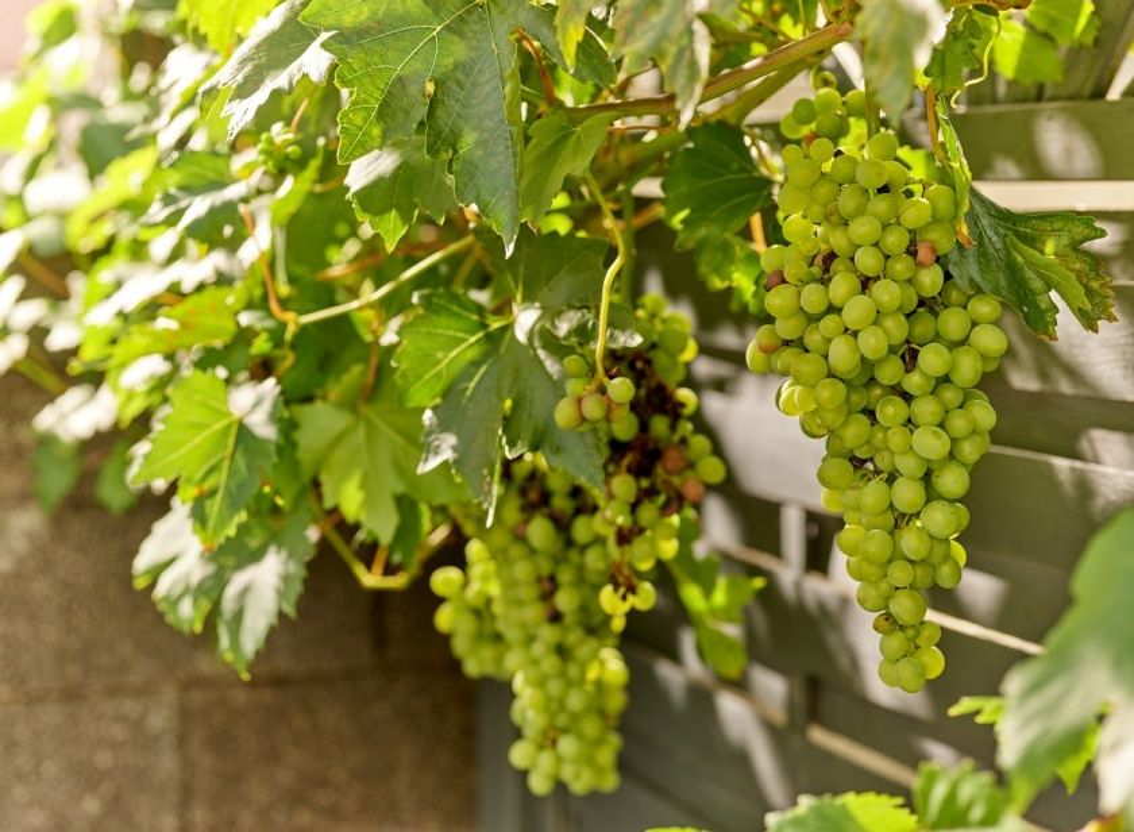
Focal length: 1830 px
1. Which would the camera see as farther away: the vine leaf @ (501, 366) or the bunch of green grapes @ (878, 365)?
The vine leaf
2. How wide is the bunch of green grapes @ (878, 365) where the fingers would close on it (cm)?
10.1 centimetres
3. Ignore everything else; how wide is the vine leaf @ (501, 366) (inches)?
4.1 inches
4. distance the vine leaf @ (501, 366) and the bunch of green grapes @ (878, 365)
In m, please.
0.198 metres
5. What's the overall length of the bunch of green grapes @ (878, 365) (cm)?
23.6 centimetres
